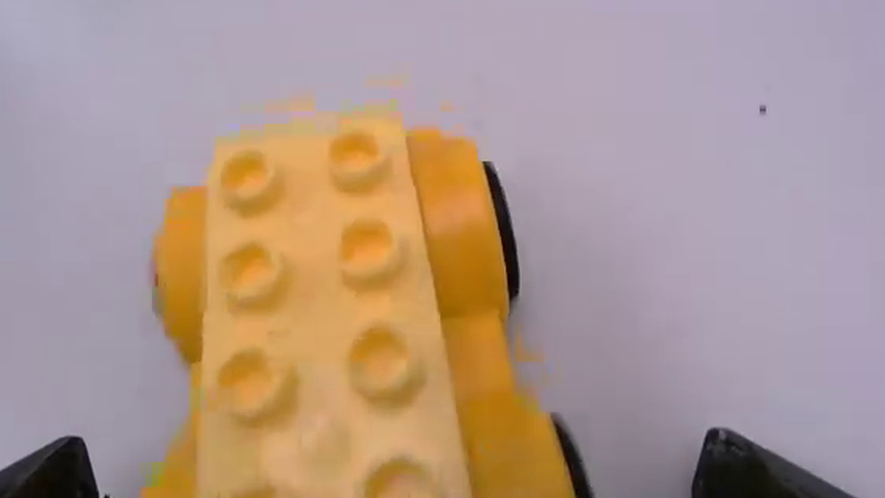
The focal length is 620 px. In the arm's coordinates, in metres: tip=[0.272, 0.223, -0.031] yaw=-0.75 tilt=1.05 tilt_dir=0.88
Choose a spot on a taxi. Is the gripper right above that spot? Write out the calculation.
Taxi: pixel (335, 376)
Where the gripper would land: (396, 468)
Offset right in the picture: about -0.004 m
Offset up in the picture: about 0.004 m
Picture right, in the arm's axes = (cos(yaw), sin(yaw)) = (cos(-0.75), sin(-0.75)) = (0.732, -0.682)
Picture up, in the arm's axes = (-sin(yaw), cos(yaw)) = (0.682, 0.732)
Move = offset right * picture right + offset up * picture up = -0.004 * (0.732, -0.682) + 0.004 * (0.682, 0.732) = (0.000, 0.006) m
Goal = tip + move = (0.272, 0.223) + (0.000, 0.006) = (0.272, 0.229) m
Length of the move = sqrt(0.000^2 + 0.006^2) = 0.006 m
Lined up (within 0.02 m)? 0.006 < 0.02, so yes
